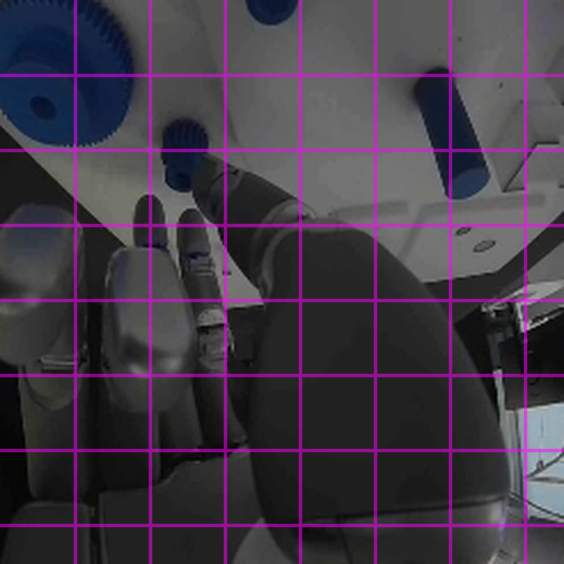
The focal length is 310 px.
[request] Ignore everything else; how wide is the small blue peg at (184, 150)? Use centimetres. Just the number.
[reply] 2.0
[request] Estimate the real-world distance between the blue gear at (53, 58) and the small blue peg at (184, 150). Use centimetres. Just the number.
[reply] 6.2
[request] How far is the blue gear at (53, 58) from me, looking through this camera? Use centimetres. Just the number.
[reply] 7.8
